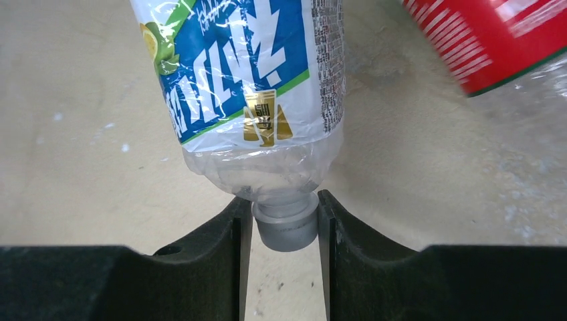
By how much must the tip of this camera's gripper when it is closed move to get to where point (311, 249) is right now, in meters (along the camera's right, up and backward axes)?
(0.017, -0.044, -0.053)

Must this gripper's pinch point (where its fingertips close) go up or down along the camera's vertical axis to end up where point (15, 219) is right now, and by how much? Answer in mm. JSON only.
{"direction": "down", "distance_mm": 39}

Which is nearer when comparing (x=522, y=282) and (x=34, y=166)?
(x=522, y=282)

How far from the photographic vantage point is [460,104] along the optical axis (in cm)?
16.2

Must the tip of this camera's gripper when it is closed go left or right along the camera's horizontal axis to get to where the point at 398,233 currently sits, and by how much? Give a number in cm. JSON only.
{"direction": "right", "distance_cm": 7.2}

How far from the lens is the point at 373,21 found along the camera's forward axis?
16.5 centimetres

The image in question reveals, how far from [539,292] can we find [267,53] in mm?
74

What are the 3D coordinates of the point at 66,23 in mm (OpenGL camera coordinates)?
(-172, 109, -221)

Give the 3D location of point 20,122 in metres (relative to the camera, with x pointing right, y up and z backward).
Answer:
(-0.239, 0.037, -0.254)

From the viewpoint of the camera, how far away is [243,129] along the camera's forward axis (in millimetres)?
89

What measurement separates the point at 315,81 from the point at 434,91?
0.110m

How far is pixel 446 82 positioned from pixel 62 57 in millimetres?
281

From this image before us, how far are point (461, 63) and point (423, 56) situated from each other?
44 millimetres

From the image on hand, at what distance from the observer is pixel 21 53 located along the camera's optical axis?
9.38 inches

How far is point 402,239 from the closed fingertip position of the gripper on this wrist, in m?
0.089

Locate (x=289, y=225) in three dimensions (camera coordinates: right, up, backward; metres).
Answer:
(0.000, -0.024, -0.116)

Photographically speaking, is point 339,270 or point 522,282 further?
point 339,270

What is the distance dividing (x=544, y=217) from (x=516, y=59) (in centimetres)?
10.6

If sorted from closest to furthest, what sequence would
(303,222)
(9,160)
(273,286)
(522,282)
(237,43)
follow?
(522,282) < (237,43) < (303,222) < (273,286) < (9,160)

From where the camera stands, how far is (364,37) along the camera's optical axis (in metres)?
0.168

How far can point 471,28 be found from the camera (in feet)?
0.363

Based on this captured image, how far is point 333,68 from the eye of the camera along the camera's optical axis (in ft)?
0.296

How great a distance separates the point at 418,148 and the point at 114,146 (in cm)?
22.6

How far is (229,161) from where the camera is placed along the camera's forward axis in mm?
95

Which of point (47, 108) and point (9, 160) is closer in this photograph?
point (47, 108)

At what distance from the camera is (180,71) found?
0.086 metres

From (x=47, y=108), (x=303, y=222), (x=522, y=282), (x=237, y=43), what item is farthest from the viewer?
(x=47, y=108)
